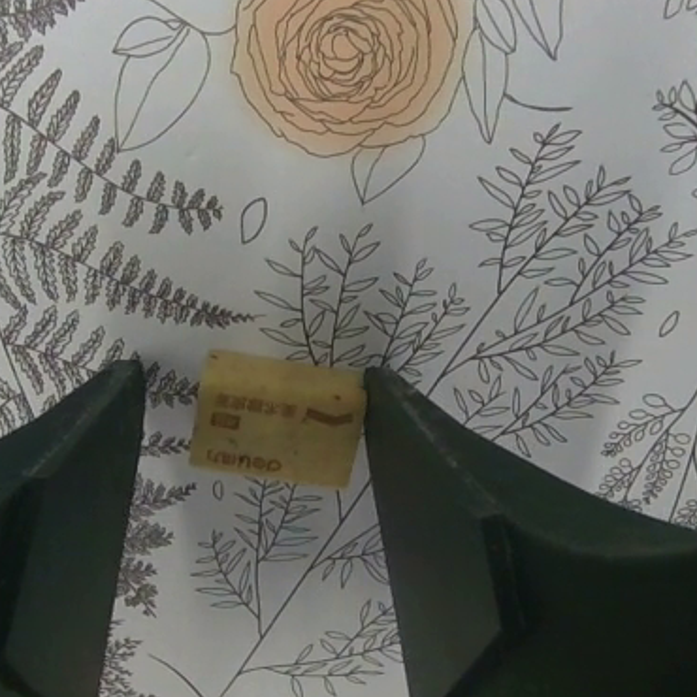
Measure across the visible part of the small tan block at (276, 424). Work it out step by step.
True size ≈ 2.3 cm
Edge pixels: (269, 478), (286, 361)
Size in the image = √((286 − 269)² + (478 − 361)²) = 118 px
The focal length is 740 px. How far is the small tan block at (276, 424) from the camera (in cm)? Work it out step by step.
Distance = focal length × true size ÷ size in the image = 740 × 2.3 ÷ 118 = 14.4 cm
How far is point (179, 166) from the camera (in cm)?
13.7
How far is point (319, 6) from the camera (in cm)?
12.5
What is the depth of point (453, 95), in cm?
13.0
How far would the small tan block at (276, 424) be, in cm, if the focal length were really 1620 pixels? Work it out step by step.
Distance = focal length × true size ÷ size in the image = 1620 × 2.3 ÷ 118 = 31.6 cm
